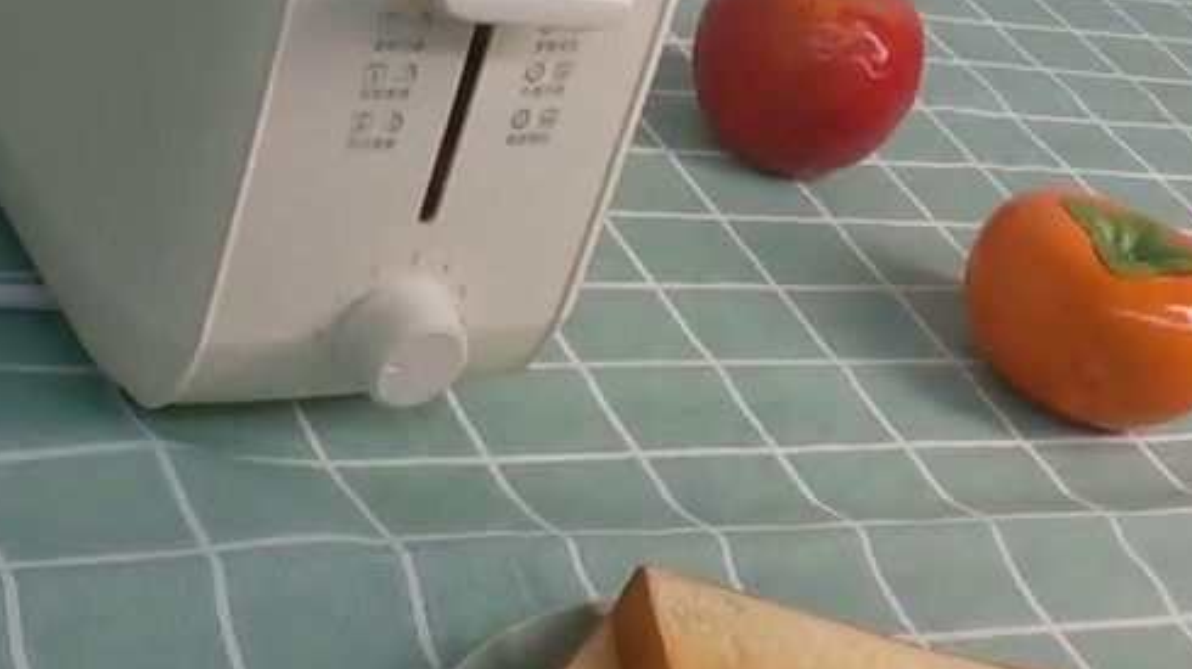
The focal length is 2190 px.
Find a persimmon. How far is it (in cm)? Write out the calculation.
Position in the image: (1100, 298)
Opposite edges: (1052, 412), (1150, 216)
Apparent size = sqrt((1150 - 1052)**2 + (412 - 216)**2) = 219 px
Actual size ~ 6.6 cm
Distance from the camera = focal length * actual size / apparent size = 2190 * 6.6 / 219 = 66.0 cm
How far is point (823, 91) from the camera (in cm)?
72.1
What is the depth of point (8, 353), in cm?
54.1
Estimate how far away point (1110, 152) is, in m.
0.902
